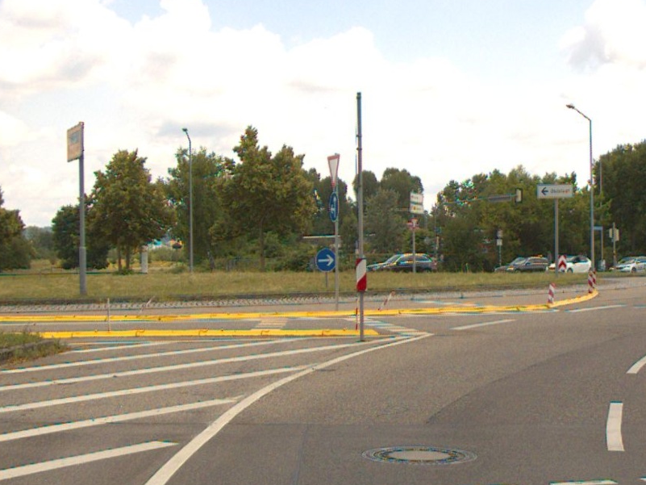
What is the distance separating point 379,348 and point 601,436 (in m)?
8.67

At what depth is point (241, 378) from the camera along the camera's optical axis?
591 inches

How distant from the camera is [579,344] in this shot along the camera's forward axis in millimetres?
19741

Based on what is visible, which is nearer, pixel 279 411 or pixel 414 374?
pixel 279 411

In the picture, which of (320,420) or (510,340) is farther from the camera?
(510,340)

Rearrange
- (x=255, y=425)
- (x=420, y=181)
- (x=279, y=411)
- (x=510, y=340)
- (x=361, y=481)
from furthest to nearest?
(x=420, y=181), (x=510, y=340), (x=279, y=411), (x=255, y=425), (x=361, y=481)

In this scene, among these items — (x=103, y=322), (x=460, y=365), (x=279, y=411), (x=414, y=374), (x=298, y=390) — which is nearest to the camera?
(x=279, y=411)

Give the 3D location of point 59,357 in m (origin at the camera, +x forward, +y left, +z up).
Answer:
(17.53, 3.45, -1.45)

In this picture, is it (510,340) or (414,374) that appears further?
(510,340)

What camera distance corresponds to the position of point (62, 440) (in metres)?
10.4

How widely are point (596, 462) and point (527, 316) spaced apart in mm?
16950

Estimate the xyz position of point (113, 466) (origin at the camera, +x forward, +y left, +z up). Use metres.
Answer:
(9.14, 1.44, -1.47)

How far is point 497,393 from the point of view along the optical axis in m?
13.4

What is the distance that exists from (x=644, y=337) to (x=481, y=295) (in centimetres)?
1294

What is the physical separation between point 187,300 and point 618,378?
18011 millimetres

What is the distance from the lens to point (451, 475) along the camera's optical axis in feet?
28.3

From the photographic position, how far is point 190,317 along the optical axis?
25933mm

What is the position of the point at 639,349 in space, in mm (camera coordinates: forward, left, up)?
(18690, -4618, -1492)

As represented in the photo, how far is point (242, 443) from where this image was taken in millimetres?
10029

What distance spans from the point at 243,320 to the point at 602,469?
1654 cm

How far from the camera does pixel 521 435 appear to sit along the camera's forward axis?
1046 cm

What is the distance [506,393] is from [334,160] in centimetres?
1478

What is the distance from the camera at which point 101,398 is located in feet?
42.7
